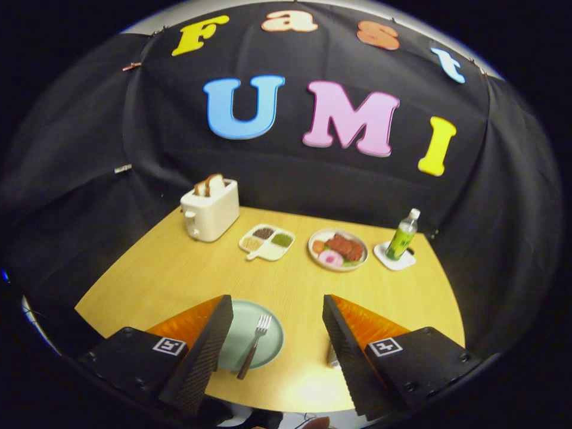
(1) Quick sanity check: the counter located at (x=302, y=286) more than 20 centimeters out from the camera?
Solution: yes
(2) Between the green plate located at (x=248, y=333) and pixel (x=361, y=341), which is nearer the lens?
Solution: Pixel (x=361, y=341) is closer to the camera.
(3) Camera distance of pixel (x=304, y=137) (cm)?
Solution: The depth is 63 centimeters.
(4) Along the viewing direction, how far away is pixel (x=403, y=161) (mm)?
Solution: The camera is 610 millimeters from pixel (x=403, y=161).
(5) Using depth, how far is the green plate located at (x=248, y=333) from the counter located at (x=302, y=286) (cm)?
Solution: Straight line: 21 centimeters.
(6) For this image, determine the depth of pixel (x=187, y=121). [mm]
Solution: About 624 millimeters.
